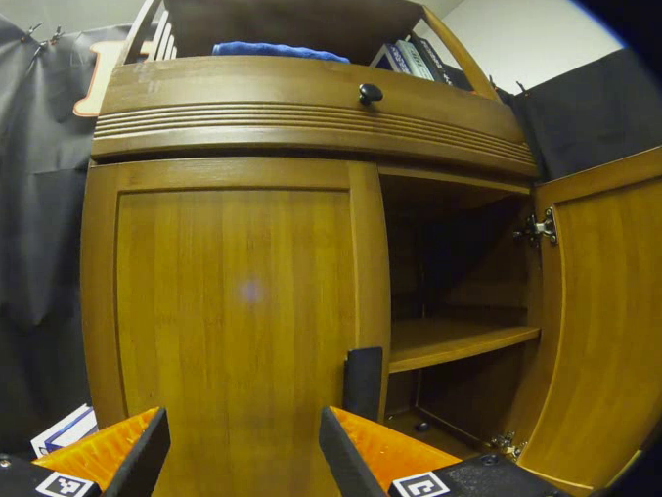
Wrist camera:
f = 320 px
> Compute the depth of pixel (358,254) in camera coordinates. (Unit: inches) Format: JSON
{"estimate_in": 10.6}
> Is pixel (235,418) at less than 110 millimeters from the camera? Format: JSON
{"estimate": false}
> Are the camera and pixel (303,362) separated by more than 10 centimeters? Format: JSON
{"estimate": true}
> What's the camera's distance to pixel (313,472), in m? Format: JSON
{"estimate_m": 0.232}
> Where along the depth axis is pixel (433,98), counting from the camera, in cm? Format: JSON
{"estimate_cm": 33.4}
